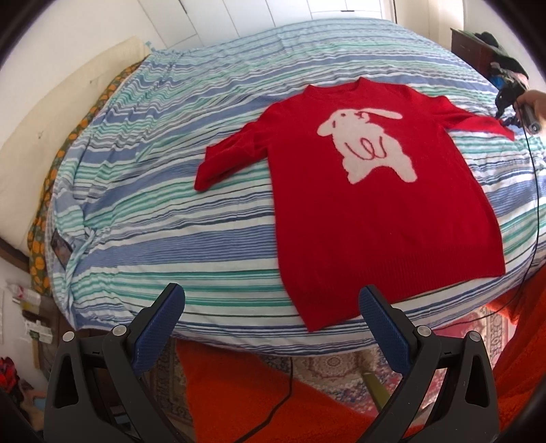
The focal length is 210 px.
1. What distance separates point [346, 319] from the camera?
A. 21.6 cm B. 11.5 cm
A
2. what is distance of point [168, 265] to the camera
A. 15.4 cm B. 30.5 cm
B
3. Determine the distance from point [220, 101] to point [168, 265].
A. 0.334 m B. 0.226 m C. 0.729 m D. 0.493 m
D
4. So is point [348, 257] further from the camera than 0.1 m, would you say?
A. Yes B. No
A
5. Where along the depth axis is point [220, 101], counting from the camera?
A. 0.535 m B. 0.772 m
A
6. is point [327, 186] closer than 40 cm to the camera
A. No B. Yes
B
